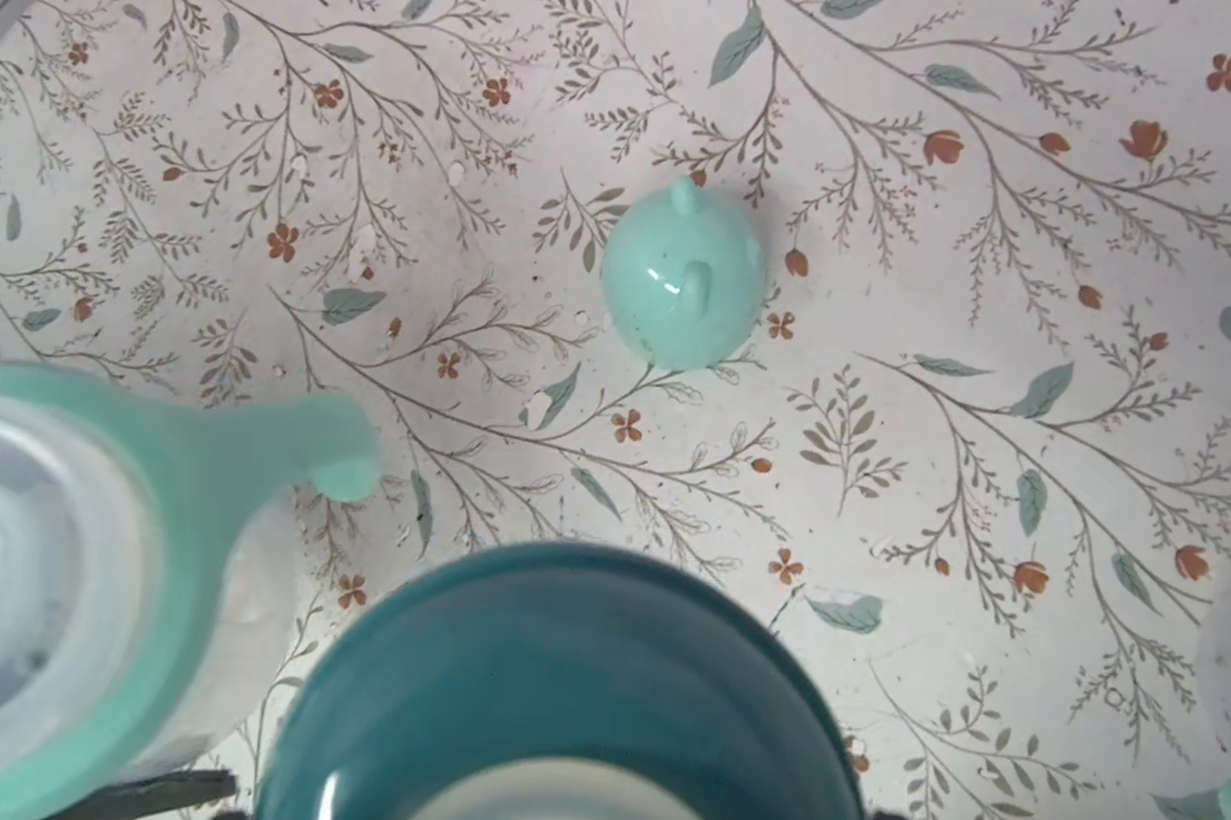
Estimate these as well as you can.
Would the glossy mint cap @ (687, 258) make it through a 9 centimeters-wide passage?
Yep
